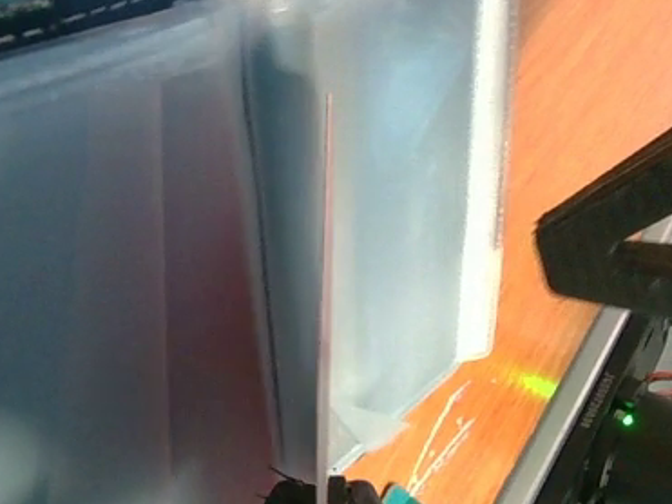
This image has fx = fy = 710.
- Can you tell me which is farther away, point 556,372 or point 84,263?
1. point 84,263 2. point 556,372
- 2.
- From the camera, how far is point 265,86?
1. 146 millimeters 2. 93 millimeters
- 2.
- Which sits further from the lens, point 178,470 or point 475,180?
1. point 178,470 2. point 475,180
- 2.
- So how much further back is point 511,40 than point 229,372, then?
1. 30 millimeters 2. 7 millimeters 3. 14 millimeters 4. 64 millimeters
- 1.
- Point 475,180 and point 178,470: distance?
1. 82 millimeters 2. 47 millimeters
- 1.
- If I drew a straight line from point 84,263 to point 511,40, how long would it be?
1. 93 millimeters 2. 132 millimeters
- 1.
- Please determine how far apart point 556,372 and point 229,372 are.
1. 661 millimeters 2. 381 millimeters 3. 219 millimeters
- 3.
